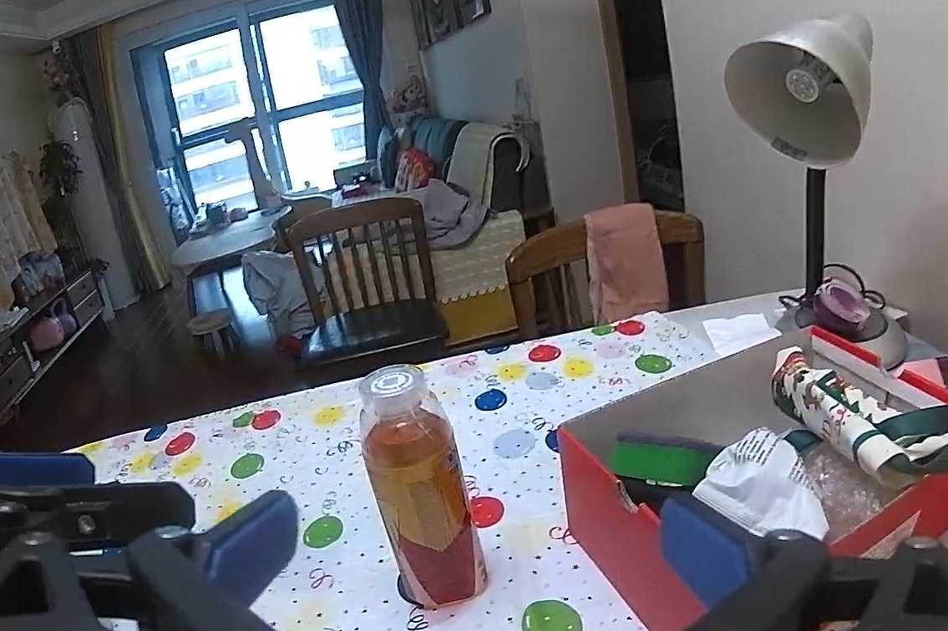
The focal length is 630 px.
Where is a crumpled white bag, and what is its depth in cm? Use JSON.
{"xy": [763, 479], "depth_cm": 31.2}
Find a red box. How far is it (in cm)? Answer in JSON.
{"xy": [621, 521], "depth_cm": 40.1}
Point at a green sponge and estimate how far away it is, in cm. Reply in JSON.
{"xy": [663, 458], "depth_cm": 39.0}
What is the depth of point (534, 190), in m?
2.299
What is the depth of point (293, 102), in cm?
464.3
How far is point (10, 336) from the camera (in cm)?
287.5
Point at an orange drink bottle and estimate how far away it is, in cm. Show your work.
Location: (425, 487)
Edge pixels: (374, 497), (463, 475)
Span in the image = √((463 − 374)² + (497 − 475)²) = 92 px
True span ≈ 6.3 cm
Depth = focal length × true span / span in the image = 630 × 6.3 / 92 = 43.1 cm
